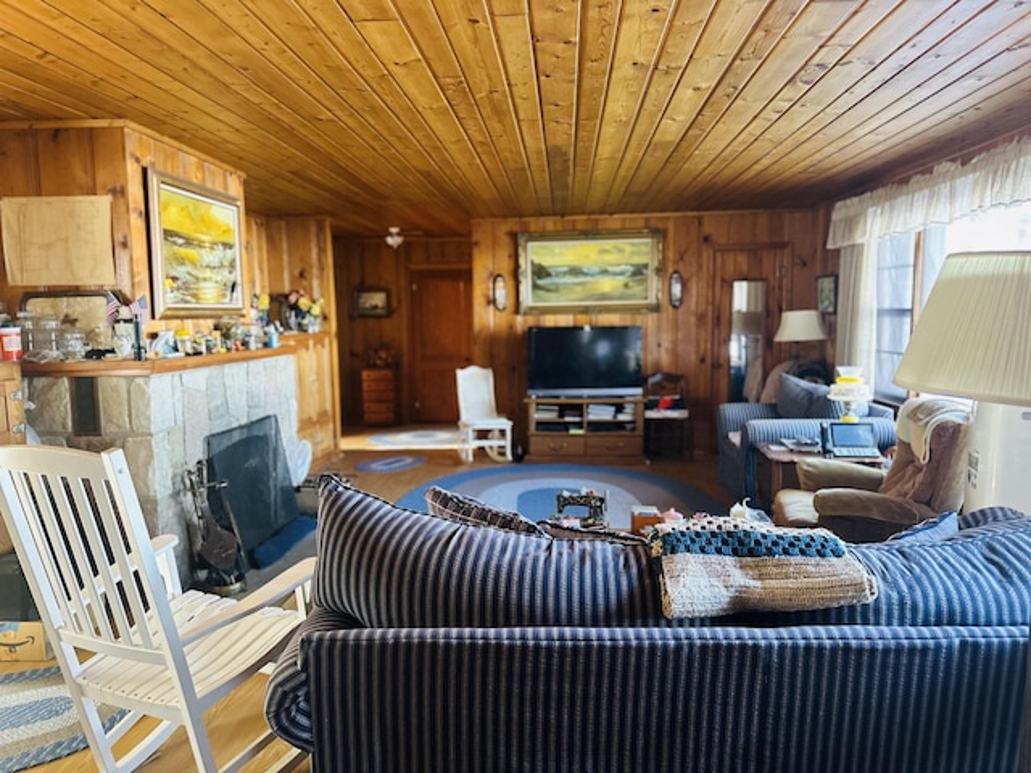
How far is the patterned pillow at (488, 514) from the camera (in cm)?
142.3
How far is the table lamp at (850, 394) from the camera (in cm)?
374.6
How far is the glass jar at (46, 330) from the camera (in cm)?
296.1
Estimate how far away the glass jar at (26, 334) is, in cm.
295.1
